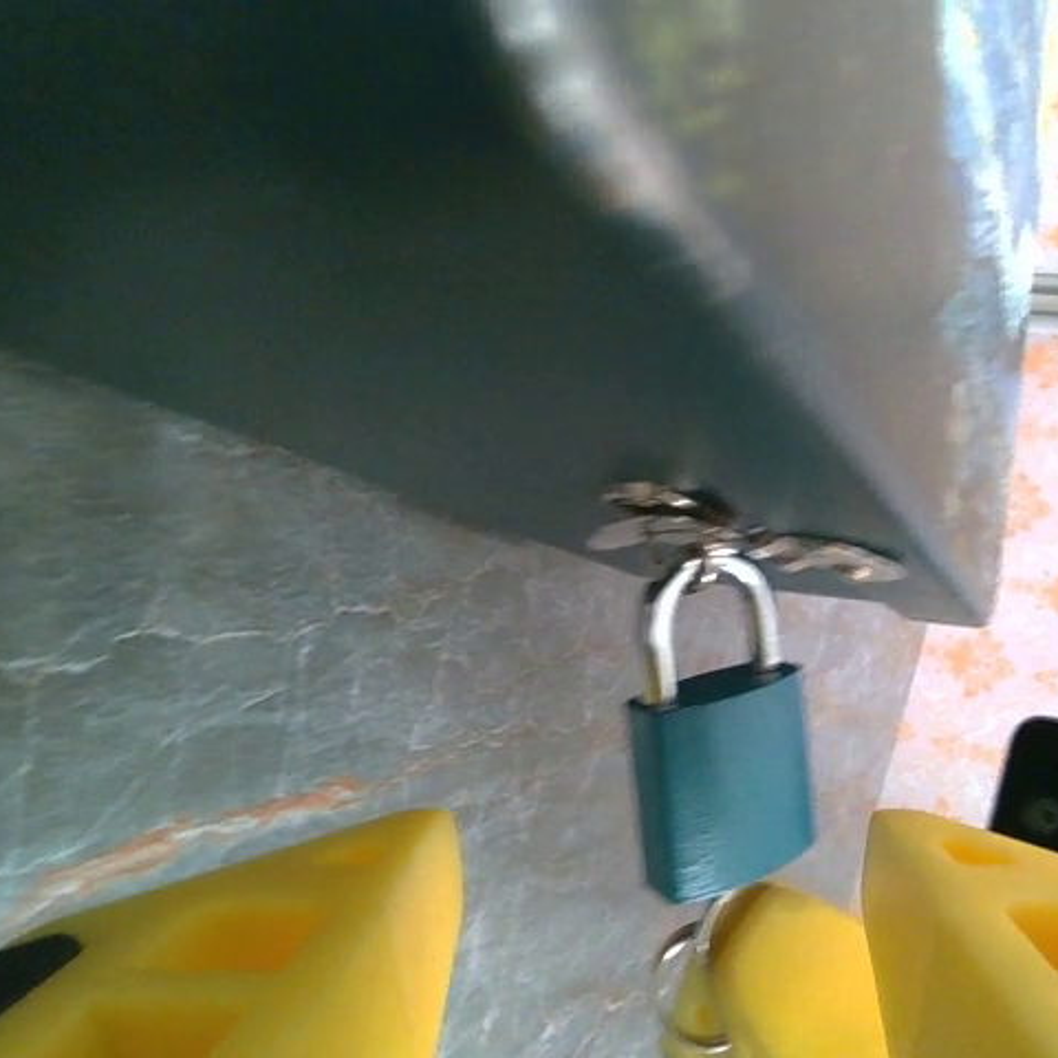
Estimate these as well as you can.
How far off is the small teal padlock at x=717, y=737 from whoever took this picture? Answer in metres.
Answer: approx. 0.104 m
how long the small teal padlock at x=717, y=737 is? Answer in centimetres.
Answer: approx. 4.0 cm
